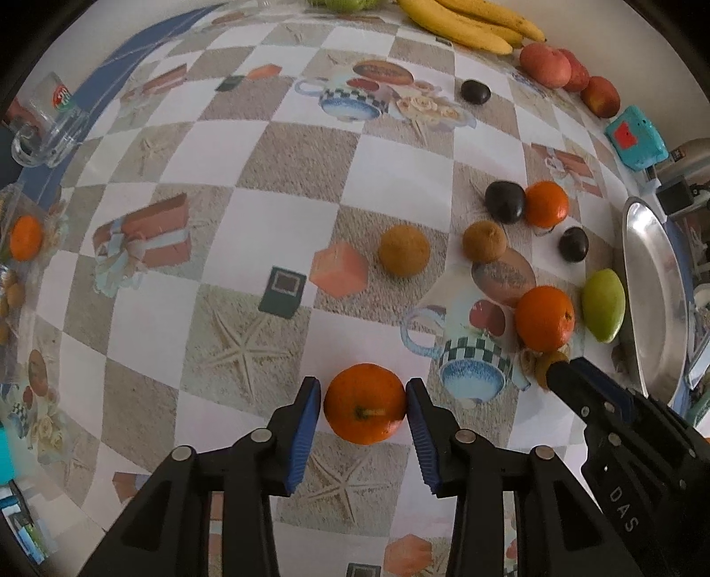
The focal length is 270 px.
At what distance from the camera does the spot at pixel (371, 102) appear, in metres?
0.160 metres or so.

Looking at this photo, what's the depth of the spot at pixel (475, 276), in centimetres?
15.0 centimetres from the camera.

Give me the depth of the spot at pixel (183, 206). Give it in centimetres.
It's roughly 13.6 centimetres from the lens.

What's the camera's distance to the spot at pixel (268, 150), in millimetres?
Its depth is about 146 millimetres.

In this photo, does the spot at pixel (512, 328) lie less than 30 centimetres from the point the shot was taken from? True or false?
true

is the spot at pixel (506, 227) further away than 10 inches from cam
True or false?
false

